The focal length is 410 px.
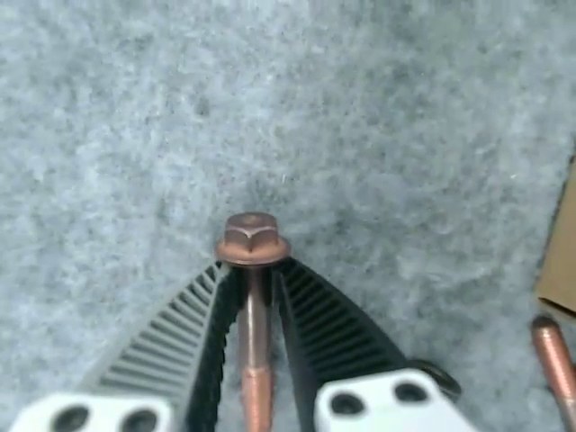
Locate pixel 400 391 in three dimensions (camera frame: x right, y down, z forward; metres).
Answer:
(0.021, 0.032, 0.077)

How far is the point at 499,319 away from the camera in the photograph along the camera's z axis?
13.8 centimetres

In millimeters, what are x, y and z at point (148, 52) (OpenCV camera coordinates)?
(-39, -47, 115)

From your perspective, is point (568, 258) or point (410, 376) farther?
point (568, 258)

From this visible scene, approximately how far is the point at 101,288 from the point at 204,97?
6.5cm

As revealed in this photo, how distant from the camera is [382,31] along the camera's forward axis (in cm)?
12.1

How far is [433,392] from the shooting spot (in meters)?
0.07

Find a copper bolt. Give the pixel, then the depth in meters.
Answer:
(253,244), 0.110 meters

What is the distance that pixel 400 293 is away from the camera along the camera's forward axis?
13.3cm

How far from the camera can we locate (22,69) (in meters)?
0.11

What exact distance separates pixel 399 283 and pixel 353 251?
19 mm

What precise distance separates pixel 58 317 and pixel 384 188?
4.21 inches

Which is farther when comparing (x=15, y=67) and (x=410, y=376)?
(x=15, y=67)

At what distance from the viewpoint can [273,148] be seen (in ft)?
0.40

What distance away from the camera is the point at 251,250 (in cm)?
11.1

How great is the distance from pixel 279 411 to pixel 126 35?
4.83 inches

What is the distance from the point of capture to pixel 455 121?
5.00 inches

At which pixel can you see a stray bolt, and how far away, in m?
(551, 361), 0.137 m
